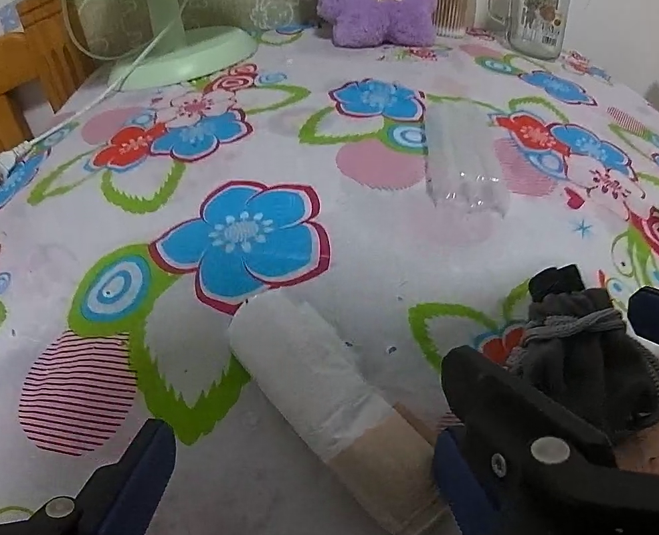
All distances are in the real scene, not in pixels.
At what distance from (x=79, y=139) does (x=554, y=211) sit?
355 mm

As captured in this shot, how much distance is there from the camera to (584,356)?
112 mm

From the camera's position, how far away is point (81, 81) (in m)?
0.45

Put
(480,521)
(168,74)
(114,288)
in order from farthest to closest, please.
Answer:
(168,74) > (114,288) > (480,521)

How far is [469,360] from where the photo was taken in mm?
94

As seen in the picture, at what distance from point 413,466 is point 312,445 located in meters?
0.03

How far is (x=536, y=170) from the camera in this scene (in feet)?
0.78

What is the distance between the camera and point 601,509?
46 millimetres

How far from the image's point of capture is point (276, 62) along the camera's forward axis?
0.38 m

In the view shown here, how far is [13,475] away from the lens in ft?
0.36

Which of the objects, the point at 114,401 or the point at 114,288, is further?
the point at 114,288

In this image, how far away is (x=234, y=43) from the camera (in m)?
0.39

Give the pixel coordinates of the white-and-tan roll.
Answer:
[332, 404]

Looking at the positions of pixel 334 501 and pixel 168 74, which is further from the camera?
pixel 168 74

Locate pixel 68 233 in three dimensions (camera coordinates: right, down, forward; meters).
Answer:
(-0.151, -0.024, 0.206)

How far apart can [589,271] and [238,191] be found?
0.624 ft

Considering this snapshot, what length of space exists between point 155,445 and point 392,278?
0.12 meters

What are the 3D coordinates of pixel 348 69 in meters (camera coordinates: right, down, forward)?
(0.020, -0.188, 0.357)
